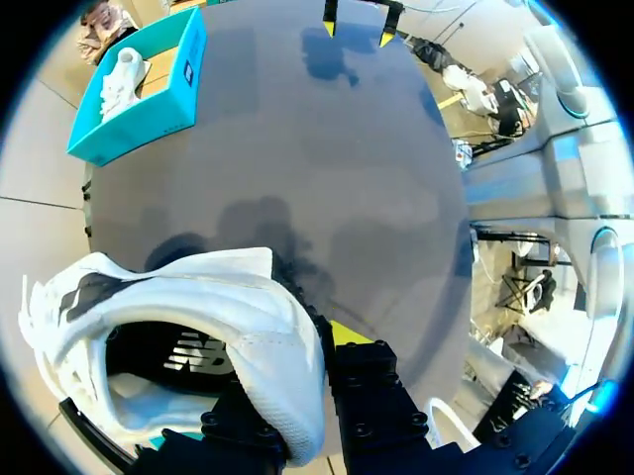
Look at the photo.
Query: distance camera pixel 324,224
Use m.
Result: Looks like 0.392 m.
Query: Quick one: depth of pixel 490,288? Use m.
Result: Roughly 1.505 m from the viewpoint.
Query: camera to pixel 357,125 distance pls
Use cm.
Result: Estimated at 40.0 cm.
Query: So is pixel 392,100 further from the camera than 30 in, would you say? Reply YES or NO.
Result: NO.
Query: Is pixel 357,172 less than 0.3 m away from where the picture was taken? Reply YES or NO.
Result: NO.
